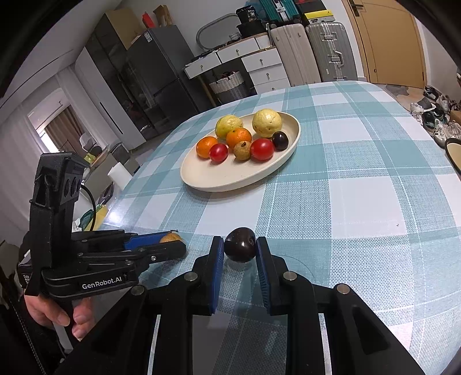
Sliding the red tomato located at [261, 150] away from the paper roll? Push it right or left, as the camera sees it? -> Right
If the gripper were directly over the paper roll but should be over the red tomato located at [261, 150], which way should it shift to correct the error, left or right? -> Right
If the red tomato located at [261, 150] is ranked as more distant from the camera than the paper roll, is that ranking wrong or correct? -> Wrong
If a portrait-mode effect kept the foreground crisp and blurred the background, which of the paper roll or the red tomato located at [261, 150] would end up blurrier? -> The paper roll
